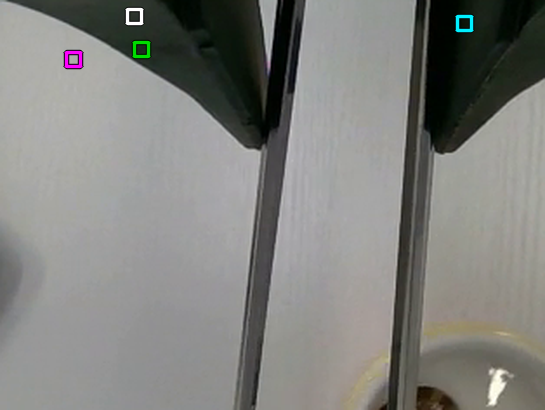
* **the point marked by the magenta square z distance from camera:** 39.3 centimeters
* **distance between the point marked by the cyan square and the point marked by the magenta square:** 32.7 centimeters
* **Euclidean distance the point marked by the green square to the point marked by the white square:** 1.3 centimeters
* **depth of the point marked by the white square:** 8.0 centimeters
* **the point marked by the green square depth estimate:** 9.4 centimeters
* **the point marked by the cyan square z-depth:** 10.3 centimeters
